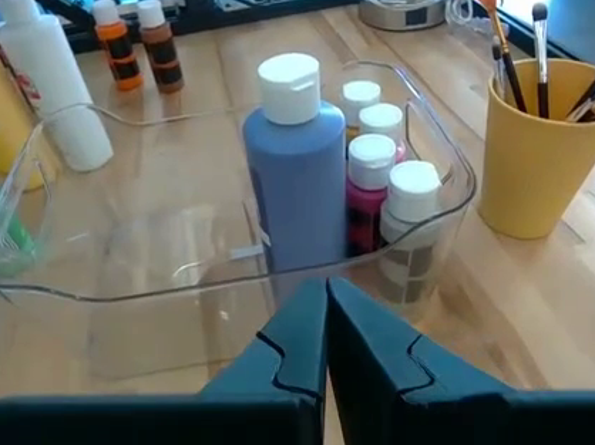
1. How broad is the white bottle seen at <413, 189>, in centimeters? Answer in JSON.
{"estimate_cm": 3.3}
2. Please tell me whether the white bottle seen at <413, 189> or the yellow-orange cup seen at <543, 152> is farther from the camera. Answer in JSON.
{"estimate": "yellow-orange cup"}
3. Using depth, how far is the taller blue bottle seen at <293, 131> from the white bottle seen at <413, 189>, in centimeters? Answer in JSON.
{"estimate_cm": 7.0}
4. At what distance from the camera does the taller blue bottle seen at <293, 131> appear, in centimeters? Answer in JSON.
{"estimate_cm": 21.1}
